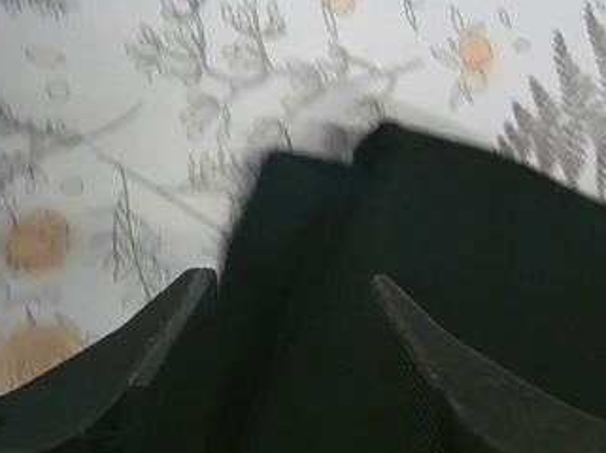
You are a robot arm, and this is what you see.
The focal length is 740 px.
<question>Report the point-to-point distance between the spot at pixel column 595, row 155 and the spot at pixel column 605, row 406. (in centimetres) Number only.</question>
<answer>9.4</answer>
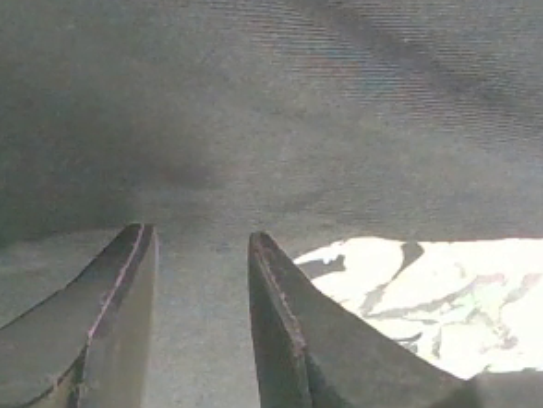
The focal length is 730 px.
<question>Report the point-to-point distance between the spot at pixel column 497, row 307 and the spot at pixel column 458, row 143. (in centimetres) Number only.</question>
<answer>8.7</answer>
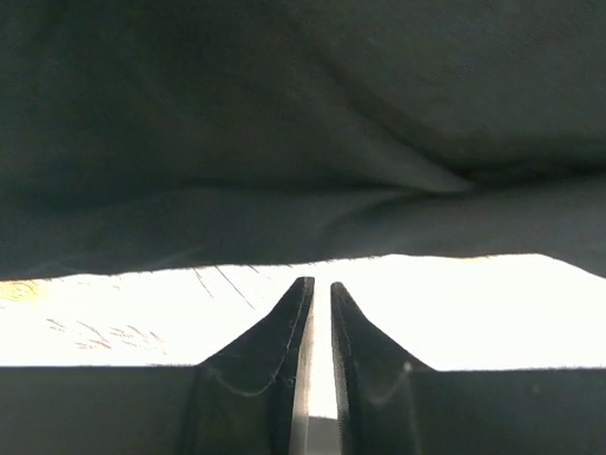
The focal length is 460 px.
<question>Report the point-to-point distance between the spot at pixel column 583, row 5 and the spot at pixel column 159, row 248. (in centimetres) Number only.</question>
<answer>13.3</answer>
